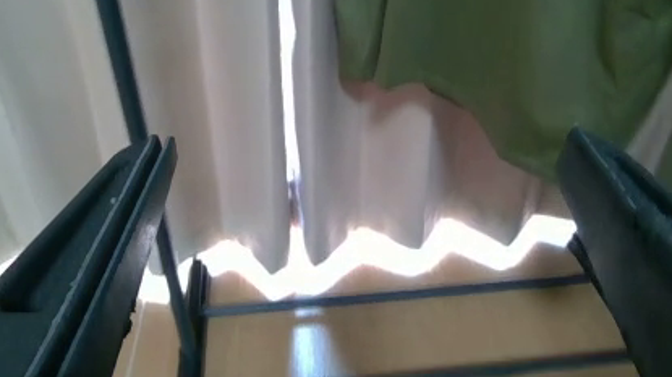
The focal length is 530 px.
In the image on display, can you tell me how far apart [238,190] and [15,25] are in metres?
0.411

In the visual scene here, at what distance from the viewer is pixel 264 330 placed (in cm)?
90.0

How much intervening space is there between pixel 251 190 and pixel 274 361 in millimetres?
285

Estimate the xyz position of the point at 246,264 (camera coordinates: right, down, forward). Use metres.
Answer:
(-0.173, 0.143, 1.000)

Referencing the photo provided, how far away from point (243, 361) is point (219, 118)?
39.5 centimetres

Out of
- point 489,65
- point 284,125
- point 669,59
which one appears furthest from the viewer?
point 284,125

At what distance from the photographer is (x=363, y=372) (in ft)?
2.779

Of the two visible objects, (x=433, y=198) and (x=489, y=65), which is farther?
(x=433, y=198)

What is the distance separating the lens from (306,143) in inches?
32.41

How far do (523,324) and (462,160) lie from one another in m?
0.302

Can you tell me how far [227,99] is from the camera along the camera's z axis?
2.647ft

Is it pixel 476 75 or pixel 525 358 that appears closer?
pixel 476 75

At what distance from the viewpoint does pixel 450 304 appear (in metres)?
0.941

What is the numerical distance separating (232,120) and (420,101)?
29.4cm

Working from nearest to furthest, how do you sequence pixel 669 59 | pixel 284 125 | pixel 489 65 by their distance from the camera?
1. pixel 669 59
2. pixel 489 65
3. pixel 284 125

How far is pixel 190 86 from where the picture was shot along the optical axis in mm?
797

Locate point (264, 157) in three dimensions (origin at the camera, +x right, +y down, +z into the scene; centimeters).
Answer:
(-11.7, -5.0, 83.6)

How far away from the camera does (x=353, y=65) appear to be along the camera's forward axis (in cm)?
74.1

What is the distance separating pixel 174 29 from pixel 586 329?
82.2 cm

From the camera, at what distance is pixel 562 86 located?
52.8 cm

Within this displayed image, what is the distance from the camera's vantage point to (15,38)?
0.691 metres

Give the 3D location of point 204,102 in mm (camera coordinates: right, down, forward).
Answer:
(-212, -137, 830)

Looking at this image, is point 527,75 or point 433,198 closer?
point 527,75
